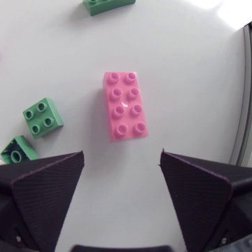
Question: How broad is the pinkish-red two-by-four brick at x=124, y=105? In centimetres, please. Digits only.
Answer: 3.3

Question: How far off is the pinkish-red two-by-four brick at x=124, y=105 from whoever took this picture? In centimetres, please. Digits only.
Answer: 14.6

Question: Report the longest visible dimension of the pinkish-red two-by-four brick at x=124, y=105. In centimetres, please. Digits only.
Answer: 6.3

